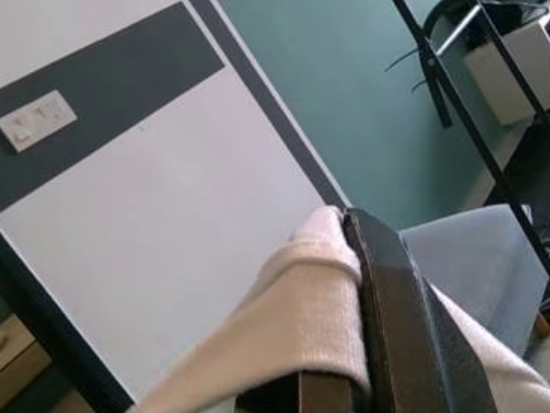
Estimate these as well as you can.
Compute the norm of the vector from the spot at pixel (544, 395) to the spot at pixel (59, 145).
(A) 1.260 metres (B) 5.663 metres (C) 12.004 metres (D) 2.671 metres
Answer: (A)
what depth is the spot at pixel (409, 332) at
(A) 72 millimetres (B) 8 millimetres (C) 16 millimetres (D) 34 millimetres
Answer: (A)
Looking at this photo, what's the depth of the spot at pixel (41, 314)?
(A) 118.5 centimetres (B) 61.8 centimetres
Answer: (A)
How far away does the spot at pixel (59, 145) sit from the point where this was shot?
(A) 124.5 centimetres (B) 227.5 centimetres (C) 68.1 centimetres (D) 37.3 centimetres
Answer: (A)
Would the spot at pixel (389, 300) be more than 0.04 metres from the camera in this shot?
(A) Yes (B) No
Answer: (A)
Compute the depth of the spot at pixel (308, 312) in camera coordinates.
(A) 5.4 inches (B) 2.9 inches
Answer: (B)
